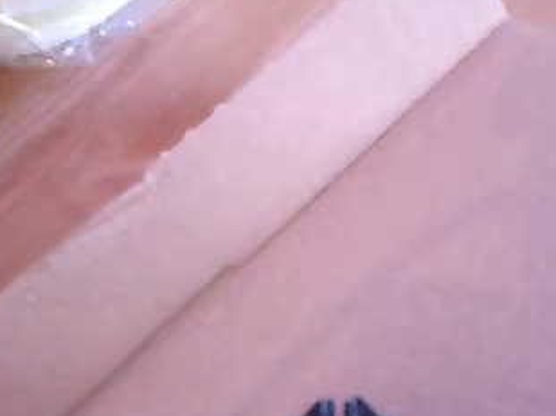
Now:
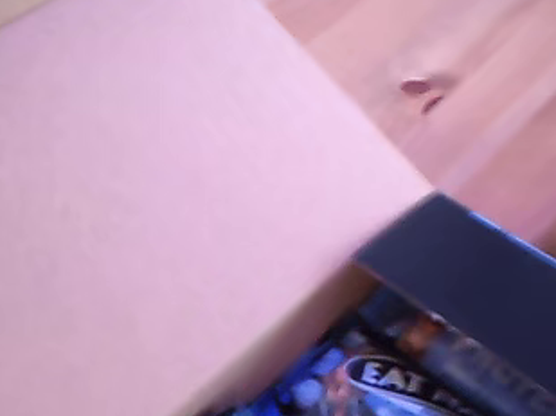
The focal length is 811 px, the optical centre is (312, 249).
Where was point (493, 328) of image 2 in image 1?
out of view
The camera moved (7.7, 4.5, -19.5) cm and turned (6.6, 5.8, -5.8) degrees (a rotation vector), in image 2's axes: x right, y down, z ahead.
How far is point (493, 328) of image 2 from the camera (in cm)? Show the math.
In image 1: out of view, so can't triangulate
Depth ≈ 26.3 cm
